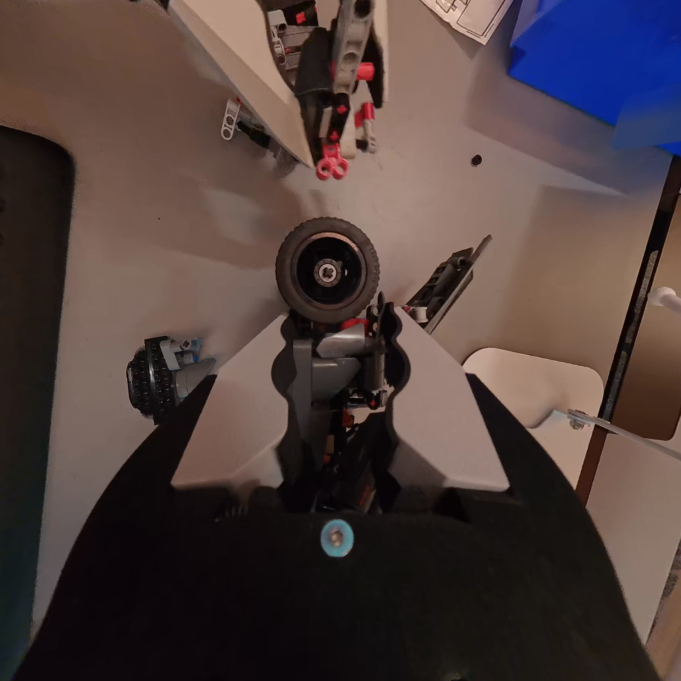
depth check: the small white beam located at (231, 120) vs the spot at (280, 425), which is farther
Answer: small white beam located at (231, 120)
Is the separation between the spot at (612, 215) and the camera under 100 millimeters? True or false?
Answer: False
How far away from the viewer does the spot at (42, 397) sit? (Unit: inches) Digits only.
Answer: 8.2
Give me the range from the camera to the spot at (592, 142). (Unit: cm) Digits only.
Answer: 26.4
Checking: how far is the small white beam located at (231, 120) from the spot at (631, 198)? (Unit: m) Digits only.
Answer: 0.370
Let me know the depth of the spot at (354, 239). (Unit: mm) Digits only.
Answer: 116
